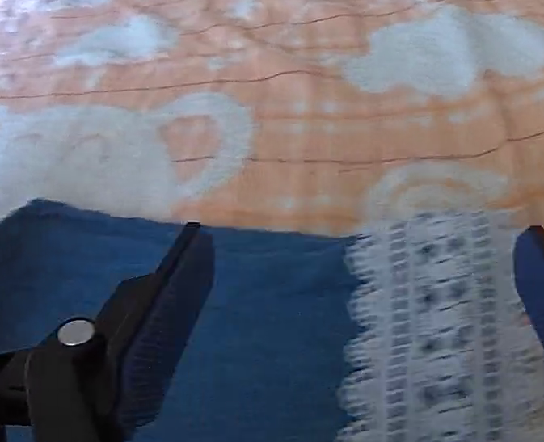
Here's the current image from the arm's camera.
Which object, the spot at [280, 105] or the blue cloth @ [248, 351], has more distance to the camera? Answer: the spot at [280, 105]
From where this photo was taken, how far away is the spot at [414, 372] (centimeters)? Say it as you would aloud. Answer: sixteen centimetres
Between the spot at [10, 69] and the spot at [446, 424], what's closest to the camera? Answer: the spot at [446, 424]
need distance the blue cloth @ [248, 351] to the spot at [446, 424]
In centimeters, please. Say it as you would aloud. Answer: eight centimetres
